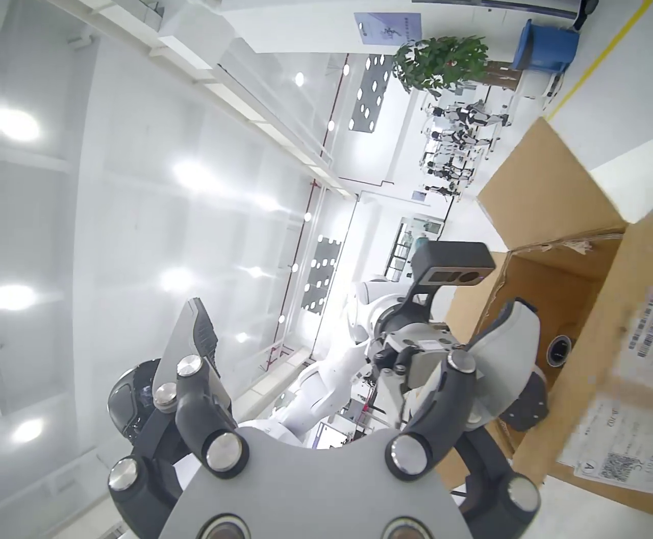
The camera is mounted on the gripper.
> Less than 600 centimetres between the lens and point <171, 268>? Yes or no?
yes
